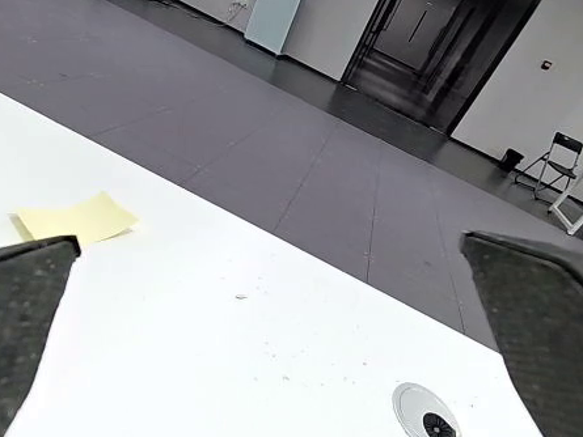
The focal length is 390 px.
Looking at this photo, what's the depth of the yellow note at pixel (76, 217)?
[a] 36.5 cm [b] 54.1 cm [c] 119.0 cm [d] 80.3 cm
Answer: a
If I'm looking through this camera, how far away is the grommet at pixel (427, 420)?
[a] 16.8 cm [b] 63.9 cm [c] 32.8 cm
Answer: c
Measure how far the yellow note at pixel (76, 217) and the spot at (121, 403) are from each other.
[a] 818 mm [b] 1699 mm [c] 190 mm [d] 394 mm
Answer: c
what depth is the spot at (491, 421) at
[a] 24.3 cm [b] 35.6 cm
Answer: b
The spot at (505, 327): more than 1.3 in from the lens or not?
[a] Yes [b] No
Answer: a
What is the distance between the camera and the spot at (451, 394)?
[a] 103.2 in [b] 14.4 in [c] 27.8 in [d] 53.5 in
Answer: b
